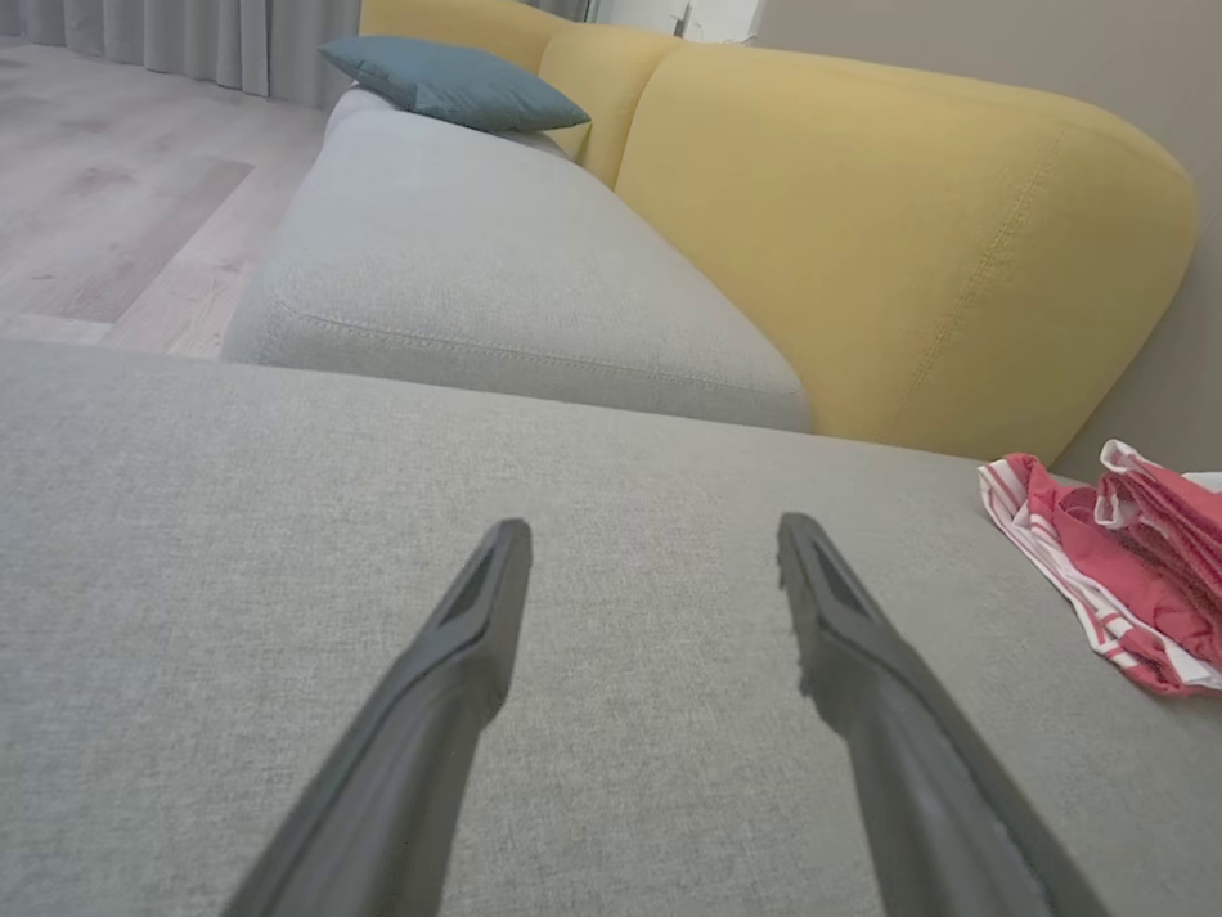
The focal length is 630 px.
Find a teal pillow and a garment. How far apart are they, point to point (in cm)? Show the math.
Teal pillow: pixel (458, 85), depth ≈ 137.7 cm
Garment: pixel (1167, 552), depth ≈ 34.4 cm
Difference across the image ≈ 116.9 cm
Depth difference = 137.7 - 34.4 = 103.3 cm
Distance = √(difference across the image² + depth difference²) = √(116.9² + 103.3²) = 156.0 cm
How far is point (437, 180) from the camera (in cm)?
81.5
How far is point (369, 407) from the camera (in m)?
0.326
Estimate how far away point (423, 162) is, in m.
0.900
